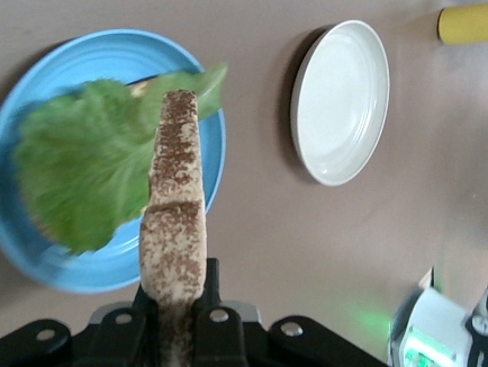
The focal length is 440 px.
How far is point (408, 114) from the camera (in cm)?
71.4
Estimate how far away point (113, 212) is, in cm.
30.9
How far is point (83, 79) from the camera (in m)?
0.32
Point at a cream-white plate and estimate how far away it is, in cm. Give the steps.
Pixel: (340, 95)
Edge pixels: (340, 24), (340, 184)
Apparent span = 184 - 24 = 160 px
Actual span ≈ 19.8 cm
Depth = focal length · actual span / apparent span = 440 · 19.8 / 160 = 54.5 cm
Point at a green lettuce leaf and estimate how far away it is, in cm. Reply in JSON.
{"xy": [83, 153], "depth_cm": 29.7}
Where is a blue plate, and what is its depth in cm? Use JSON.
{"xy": [128, 55], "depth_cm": 33.8}
